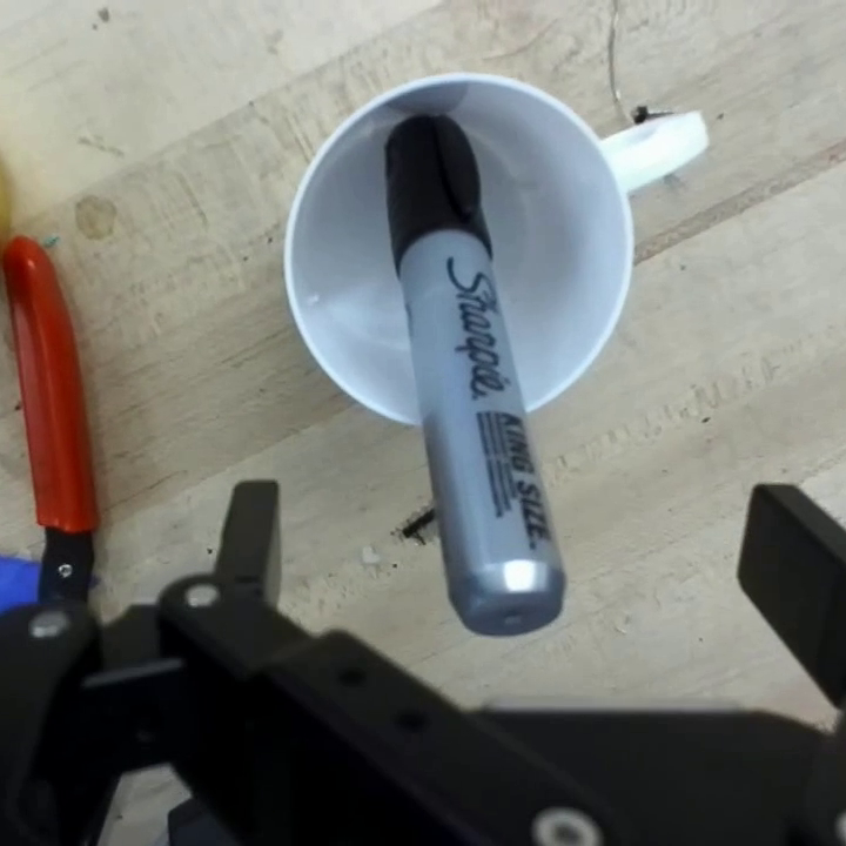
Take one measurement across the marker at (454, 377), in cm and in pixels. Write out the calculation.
True size ≈ 2.0 cm
Opposite edges: (415, 384), (515, 367)
Size in pixels = √((515 - 415)² + (384 - 367)²) = 101 px
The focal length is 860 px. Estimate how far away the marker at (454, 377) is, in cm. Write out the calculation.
Depth = focal length · true size / size in pixels = 860 · 2.0 / 101 = 17.0 cm
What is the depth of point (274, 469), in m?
0.275
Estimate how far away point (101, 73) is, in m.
0.240
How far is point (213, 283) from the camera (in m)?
0.258
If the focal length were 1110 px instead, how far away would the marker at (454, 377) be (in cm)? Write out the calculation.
Depth = focal length · true size / size in pixels = 1110 · 2.0 / 101 = 22.0 cm
